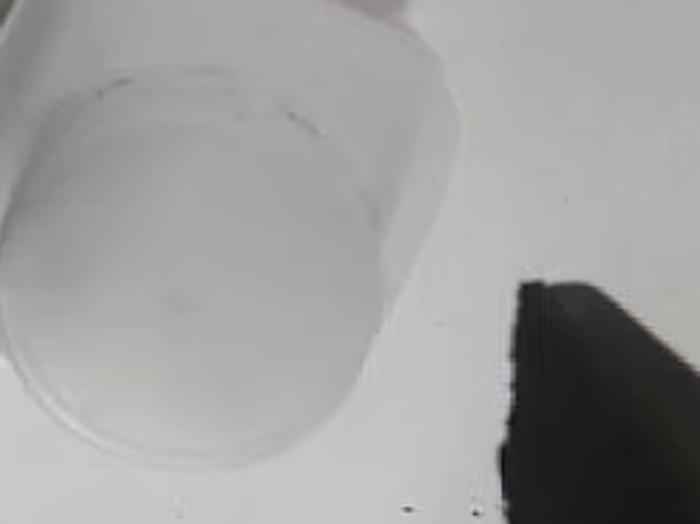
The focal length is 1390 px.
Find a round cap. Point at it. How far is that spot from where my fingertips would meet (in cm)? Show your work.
Where the fingertips would meet: at (189, 392), depth ≈ 12.1 cm
Round cap: at (188, 270), depth ≈ 13.5 cm
Ahead = object depth − fingertip depth = 13.5 − 12.1 = 1.4 cm
Right of the fingertips ≈ 0.0 cm
Down from the fingertips ≈ -0.9 cm
Distance = √(ahead² + right² + down²) = √(1.4² + 0.0² + (-0.9)²) = 1.7 cm
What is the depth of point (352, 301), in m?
0.14
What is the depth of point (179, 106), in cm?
13.5
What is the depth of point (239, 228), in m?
0.13
